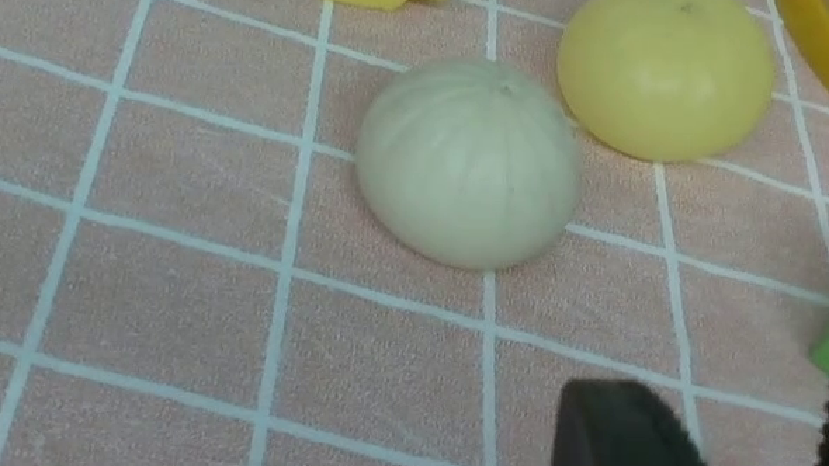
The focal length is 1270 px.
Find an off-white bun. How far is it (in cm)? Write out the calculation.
Position in the image: (470, 163)
Opposite edges: (354, 165), (579, 165)
Apparent size = 579 - 354 = 225 px
Physical size ~ 5.0 cm
Depth = focal length * physical size / apparent size = 1270 * 5.0 / 225 = 28.2 cm
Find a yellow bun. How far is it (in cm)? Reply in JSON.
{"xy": [666, 69], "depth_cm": 32.1}
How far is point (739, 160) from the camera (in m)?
0.355
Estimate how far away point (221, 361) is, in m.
0.260
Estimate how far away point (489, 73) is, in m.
0.289
